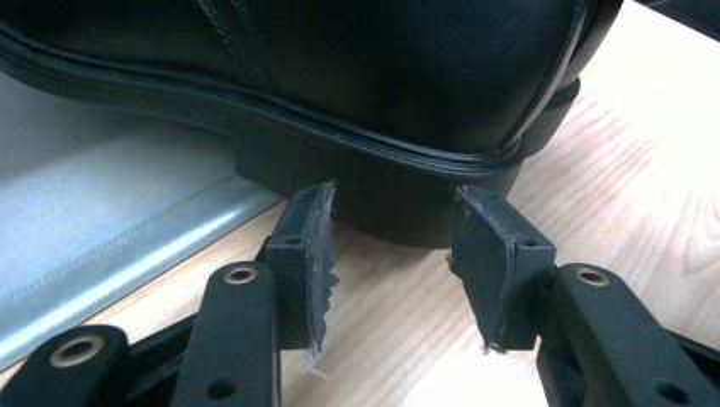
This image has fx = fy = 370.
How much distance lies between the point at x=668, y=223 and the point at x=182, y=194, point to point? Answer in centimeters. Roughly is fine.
roughly 25 cm
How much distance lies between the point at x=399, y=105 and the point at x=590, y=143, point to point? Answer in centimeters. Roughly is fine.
roughly 16 cm
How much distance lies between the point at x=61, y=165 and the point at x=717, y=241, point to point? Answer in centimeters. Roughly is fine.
roughly 33 cm
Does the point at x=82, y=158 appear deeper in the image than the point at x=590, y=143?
no
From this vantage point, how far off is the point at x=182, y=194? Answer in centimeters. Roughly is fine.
roughly 17 cm
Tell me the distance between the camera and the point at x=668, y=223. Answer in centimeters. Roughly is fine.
roughly 19 cm
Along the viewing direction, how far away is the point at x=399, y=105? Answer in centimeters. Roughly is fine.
roughly 11 cm
